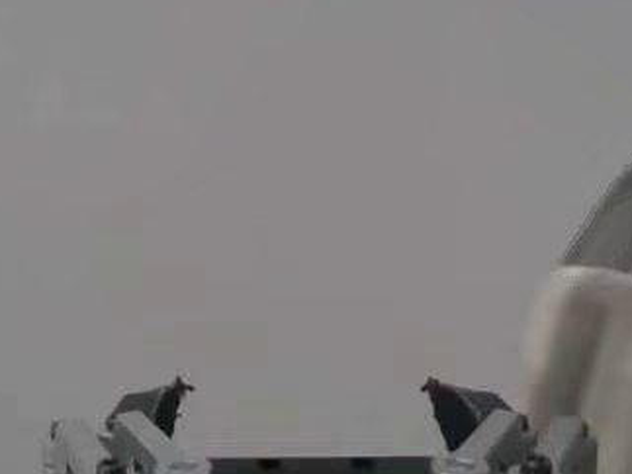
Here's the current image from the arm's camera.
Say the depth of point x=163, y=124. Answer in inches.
Close to 24.2 inches.
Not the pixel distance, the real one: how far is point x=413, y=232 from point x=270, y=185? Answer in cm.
The distance is about 14.7 centimeters.
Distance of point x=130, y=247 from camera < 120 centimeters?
Yes.
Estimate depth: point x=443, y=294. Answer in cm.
I'd estimate 63.5 centimeters.
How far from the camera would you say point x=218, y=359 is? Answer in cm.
I'd estimate 59.4 centimeters.
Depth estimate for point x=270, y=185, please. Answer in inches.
It's roughly 24.6 inches from the lens.
